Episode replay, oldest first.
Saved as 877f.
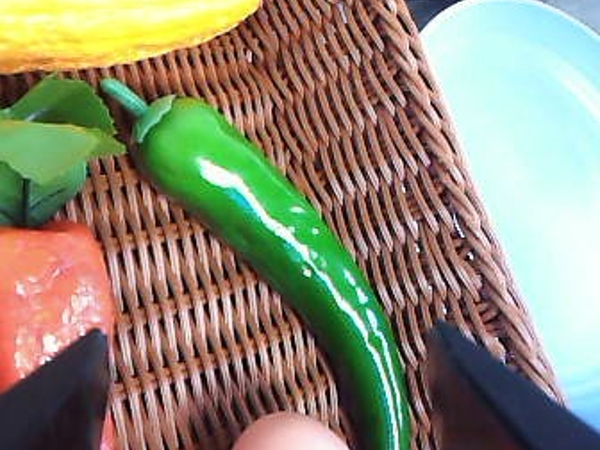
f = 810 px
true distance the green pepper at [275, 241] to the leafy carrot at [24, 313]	0.09 meters.
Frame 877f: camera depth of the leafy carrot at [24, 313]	0.21 meters.
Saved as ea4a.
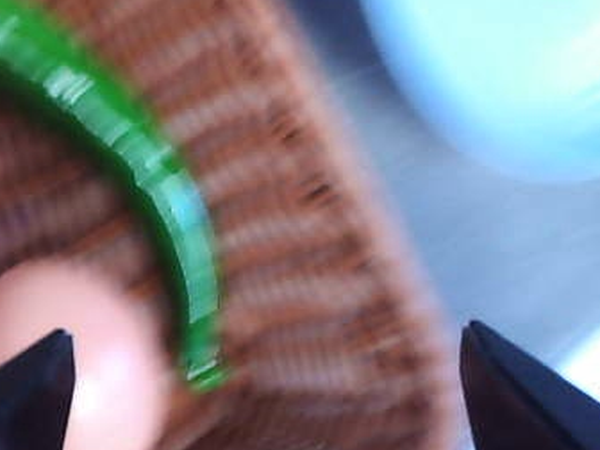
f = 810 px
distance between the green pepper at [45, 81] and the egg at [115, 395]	0.08 meters.
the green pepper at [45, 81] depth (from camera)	0.21 meters.
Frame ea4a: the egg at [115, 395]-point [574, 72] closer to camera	The egg at [115, 395].
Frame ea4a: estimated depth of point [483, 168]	0.34 meters.
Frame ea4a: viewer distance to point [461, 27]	0.30 meters.
